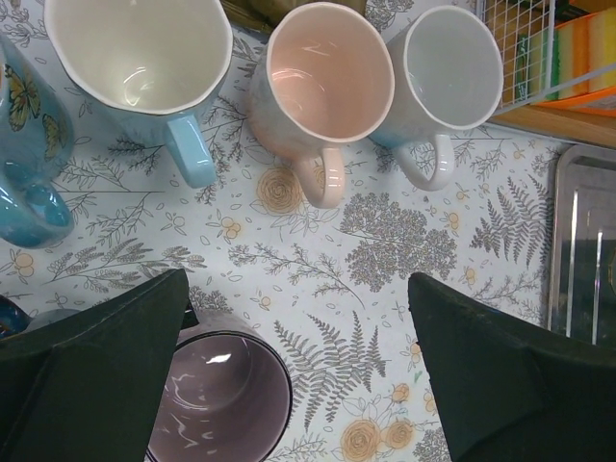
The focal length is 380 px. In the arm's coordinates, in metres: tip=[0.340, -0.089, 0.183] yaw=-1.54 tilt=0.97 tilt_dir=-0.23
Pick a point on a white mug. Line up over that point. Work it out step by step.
White mug: at (446, 57)
Where the gripper would land: (228, 265)
Error right in the picture ~ 0.161 m
Error up in the picture ~ 0.169 m
Picture right, in the arm's axes = (cos(yaw), sin(yaw)) = (cos(-1.54), sin(-1.54)) = (0.031, -1.000)
Picture up, in the arm's axes = (-sin(yaw), cos(yaw)) = (1.000, 0.031)
Move = error right * picture right + error up * picture up = 0.161 * (0.031, -1.000) + 0.169 * (1.000, 0.031) = (0.174, -0.156) m
Goal = tip + move = (0.340, -0.089) + (0.174, -0.156) = (0.514, -0.245) m
Length of the move = sqrt(0.174**2 + (-0.156)**2) = 0.234 m
Already lined up (within 0.02 m)? 0.234 >= 0.02, so no
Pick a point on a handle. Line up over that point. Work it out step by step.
Handle: at (187, 146)
Where the gripper would land: (228, 265)
Error right in the picture ~ -0.039 m
Error up in the picture ~ 0.065 m
Picture right, in the arm's axes = (cos(yaw), sin(yaw)) = (cos(-1.54), sin(-1.54)) = (0.031, -1.000)
Picture up, in the arm's axes = (-sin(yaw), cos(yaw)) = (1.000, 0.031)
Move = error right * picture right + error up * picture up = -0.039 * (0.031, -1.000) + 0.065 * (1.000, 0.031) = (0.064, 0.041) m
Goal = tip + move = (0.340, -0.089) + (0.064, 0.041) = (0.404, -0.048) m
Length of the move = sqrt(0.064**2 + 0.041**2) = 0.076 m
Already lined up (within 0.02 m)? 0.076 >= 0.02, so no
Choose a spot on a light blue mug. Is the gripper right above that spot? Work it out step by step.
Light blue mug: at (35, 122)
Where the gripper would land: (228, 265)
Error right in the picture ~ -0.113 m
Error up in the picture ~ 0.077 m
Picture right, in the arm's axes = (cos(yaw), sin(yaw)) = (cos(-1.54), sin(-1.54)) = (0.031, -1.000)
Picture up, in the arm's axes = (-sin(yaw), cos(yaw)) = (1.000, 0.031)
Move = error right * picture right + error up * picture up = -0.113 * (0.031, -1.000) + 0.077 * (1.000, 0.031) = (0.073, 0.115) m
Goal = tip + move = (0.340, -0.089) + (0.073, 0.115) = (0.413, 0.026) m
Length of the move = sqrt(0.073**2 + 0.115**2) = 0.136 m
Lined up (within 0.02 m)? 0.136 >= 0.02, so no
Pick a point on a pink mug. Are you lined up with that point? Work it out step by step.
Pink mug: at (321, 86)
Where the gripper would land: (228, 265)
Error right in the picture ~ 0.072 m
Error up in the picture ~ 0.149 m
Picture right, in the arm's axes = (cos(yaw), sin(yaw)) = (cos(-1.54), sin(-1.54)) = (0.031, -1.000)
Picture up, in the arm's axes = (-sin(yaw), cos(yaw)) = (1.000, 0.031)
Move = error right * picture right + error up * picture up = 0.072 * (0.031, -1.000) + 0.149 * (1.000, 0.031) = (0.151, -0.067) m
Goal = tip + move = (0.340, -0.089) + (0.151, -0.067) = (0.491, -0.156) m
Length of the move = sqrt(0.151**2 + (-0.067)**2) = 0.165 m
Lined up (within 0.02 m)? 0.165 >= 0.02, so no
